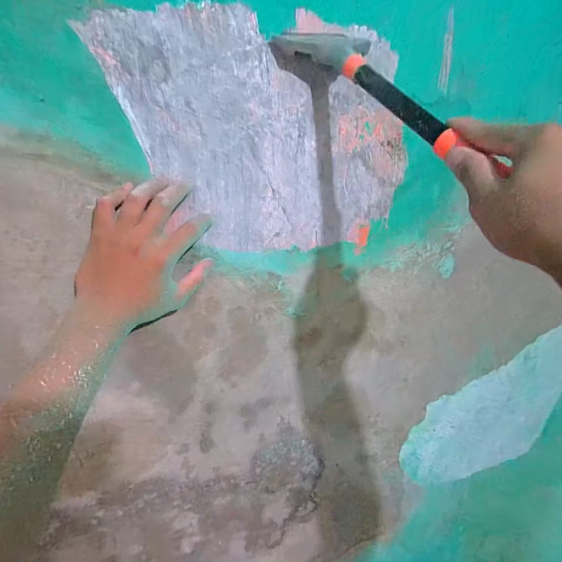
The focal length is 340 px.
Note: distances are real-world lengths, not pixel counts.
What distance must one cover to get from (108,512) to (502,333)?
0.681 metres

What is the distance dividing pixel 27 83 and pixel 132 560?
0.575 meters

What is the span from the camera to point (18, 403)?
0.254 metres

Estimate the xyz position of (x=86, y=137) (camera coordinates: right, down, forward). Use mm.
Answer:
(-189, -139, 332)

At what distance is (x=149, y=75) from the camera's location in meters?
0.336

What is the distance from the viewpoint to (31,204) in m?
0.328

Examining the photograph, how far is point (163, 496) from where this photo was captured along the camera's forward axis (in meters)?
0.457

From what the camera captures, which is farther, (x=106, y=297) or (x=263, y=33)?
(x=263, y=33)

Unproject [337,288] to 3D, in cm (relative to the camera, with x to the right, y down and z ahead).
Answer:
(7.9, 1.0, 48.2)

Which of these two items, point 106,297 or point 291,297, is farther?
point 291,297

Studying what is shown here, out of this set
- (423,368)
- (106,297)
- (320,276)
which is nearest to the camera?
(106,297)

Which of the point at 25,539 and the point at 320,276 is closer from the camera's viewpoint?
the point at 25,539

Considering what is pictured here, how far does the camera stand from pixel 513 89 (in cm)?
46.7

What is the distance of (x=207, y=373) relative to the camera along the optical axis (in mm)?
437

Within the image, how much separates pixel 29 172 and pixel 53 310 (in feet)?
0.448

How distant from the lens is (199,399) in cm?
44.1

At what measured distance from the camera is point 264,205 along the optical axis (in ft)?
1.356

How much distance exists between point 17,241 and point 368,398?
507 millimetres

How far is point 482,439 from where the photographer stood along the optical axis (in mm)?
692

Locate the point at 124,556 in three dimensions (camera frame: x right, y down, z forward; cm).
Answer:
(-20.9, 36.7, 45.6)

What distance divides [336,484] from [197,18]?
2.165ft

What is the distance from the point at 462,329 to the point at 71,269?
60.0 cm

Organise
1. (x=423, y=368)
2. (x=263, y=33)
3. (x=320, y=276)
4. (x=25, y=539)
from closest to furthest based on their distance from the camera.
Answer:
(x=25, y=539) → (x=263, y=33) → (x=320, y=276) → (x=423, y=368)
